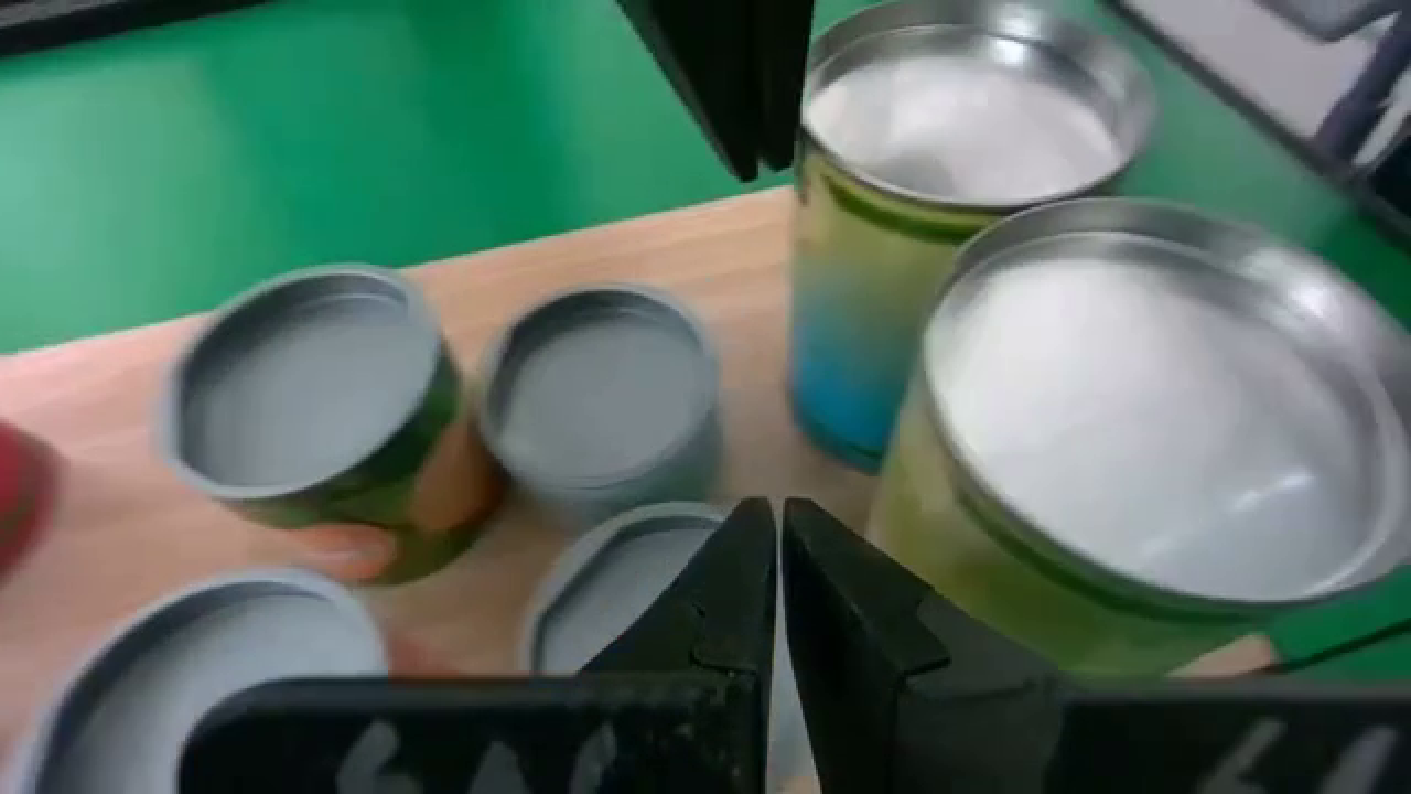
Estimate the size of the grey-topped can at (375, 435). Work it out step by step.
Actual span ~ 8.0 cm
Opposite edges: (212, 321), (486, 514)
Span in the image = sqrt((486 - 212)**2 + (514 - 321)**2) = 335 px
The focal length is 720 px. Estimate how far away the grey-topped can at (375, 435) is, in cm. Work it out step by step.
Depth = focal length * actual span / span in the image = 720 * 8.0 / 335 = 17.2 cm
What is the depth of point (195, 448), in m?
0.153
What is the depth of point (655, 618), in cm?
6.8
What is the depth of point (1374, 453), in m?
0.092
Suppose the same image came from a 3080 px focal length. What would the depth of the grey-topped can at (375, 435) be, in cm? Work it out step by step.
Depth = focal length * actual span / span in the image = 3080 * 8.0 / 335 = 73.6 cm
